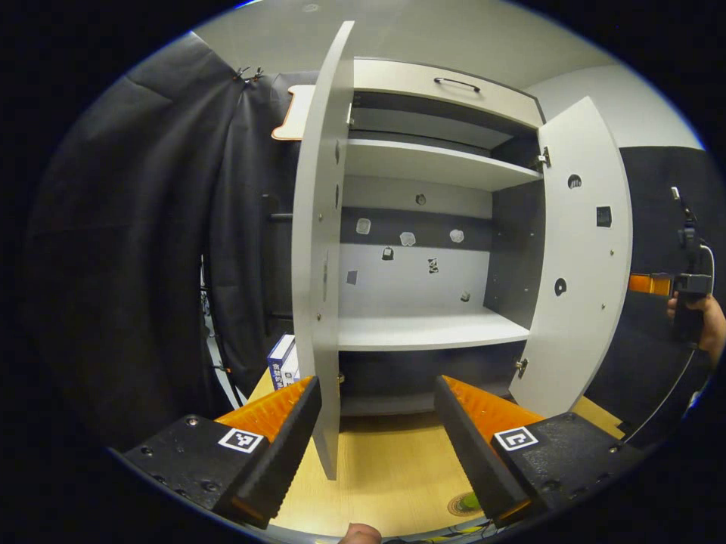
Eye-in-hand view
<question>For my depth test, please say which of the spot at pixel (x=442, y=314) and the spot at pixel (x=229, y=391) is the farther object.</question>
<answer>The spot at pixel (x=229, y=391)</answer>
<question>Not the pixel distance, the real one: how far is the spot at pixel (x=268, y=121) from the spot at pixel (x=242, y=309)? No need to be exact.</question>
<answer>75 cm</answer>
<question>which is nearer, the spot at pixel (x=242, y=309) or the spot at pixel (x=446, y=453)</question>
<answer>The spot at pixel (x=446, y=453)</answer>
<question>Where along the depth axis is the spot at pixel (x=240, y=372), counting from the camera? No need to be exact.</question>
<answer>75 cm</answer>
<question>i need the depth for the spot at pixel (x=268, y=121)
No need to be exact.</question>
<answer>65 cm</answer>
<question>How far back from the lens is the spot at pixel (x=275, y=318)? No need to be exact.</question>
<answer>80 cm</answer>
